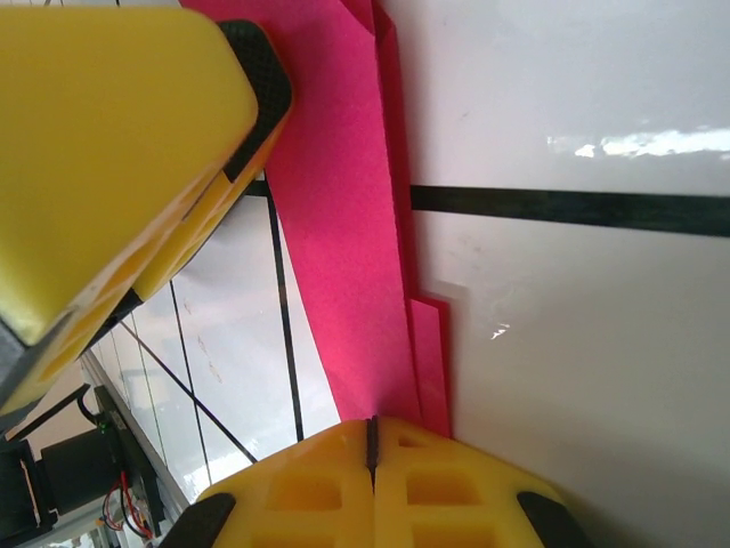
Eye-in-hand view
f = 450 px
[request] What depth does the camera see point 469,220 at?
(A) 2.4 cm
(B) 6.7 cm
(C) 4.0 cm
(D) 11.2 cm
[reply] B
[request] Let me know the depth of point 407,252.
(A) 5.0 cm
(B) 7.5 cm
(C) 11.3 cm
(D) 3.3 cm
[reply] B
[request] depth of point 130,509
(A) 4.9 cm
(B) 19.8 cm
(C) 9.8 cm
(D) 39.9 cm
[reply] D
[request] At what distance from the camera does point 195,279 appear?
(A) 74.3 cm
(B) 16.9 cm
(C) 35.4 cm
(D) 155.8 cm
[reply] B
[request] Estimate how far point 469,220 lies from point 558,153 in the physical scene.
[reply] 1.6 cm
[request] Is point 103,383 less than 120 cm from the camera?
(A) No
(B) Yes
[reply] B
